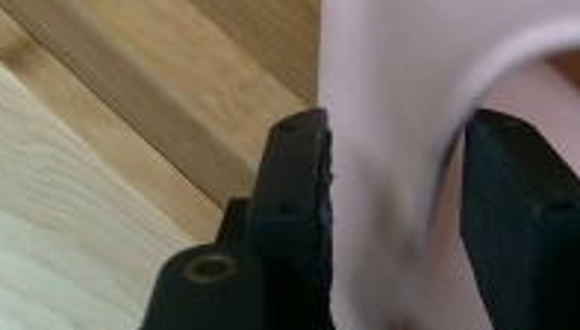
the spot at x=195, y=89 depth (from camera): 16.0 centimeters
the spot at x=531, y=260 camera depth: 7.1 centimeters
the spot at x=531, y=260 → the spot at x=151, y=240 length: 28.5 centimeters
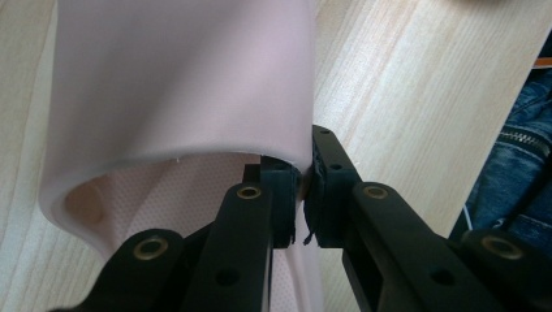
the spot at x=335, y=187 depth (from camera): 8.4 centimeters
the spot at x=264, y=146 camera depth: 8.9 centimeters
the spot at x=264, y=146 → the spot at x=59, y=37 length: 11.7 centimeters
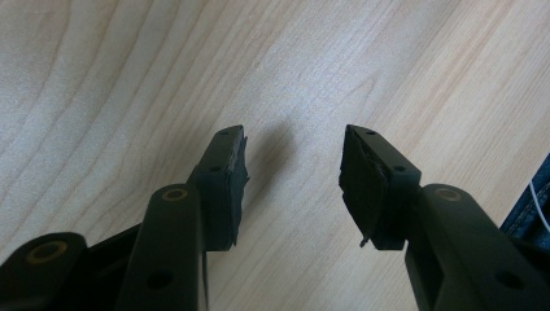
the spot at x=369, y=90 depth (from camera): 14.1 centimeters
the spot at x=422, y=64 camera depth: 14.6 centimeters
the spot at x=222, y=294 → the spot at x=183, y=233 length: 8.9 centimeters
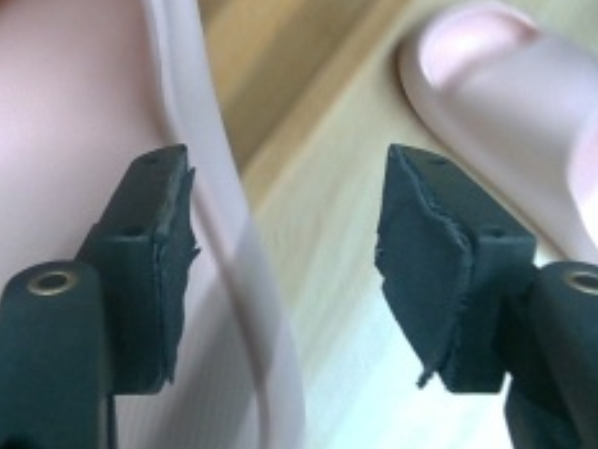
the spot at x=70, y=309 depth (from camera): 6.8 centimeters
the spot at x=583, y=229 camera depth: 35.7 centimeters
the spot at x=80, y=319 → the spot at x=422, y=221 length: 5.8 centimeters
